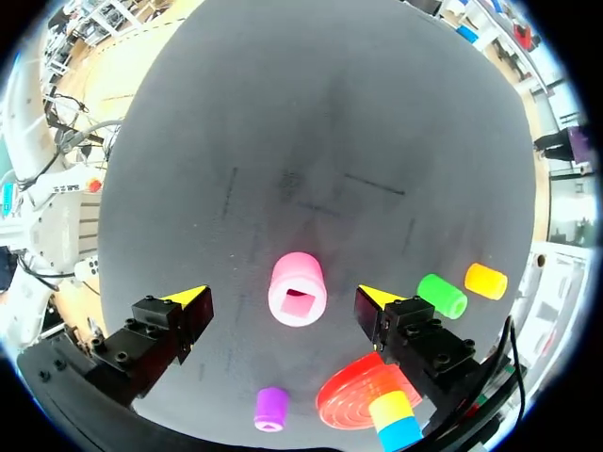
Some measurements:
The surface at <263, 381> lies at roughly 17 cm from the camera.
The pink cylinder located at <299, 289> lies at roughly 11 cm from the camera.
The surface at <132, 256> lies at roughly 17 cm from the camera.
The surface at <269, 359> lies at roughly 17 cm from the camera.
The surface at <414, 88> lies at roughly 14 cm from the camera.
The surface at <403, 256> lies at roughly 15 cm from the camera.
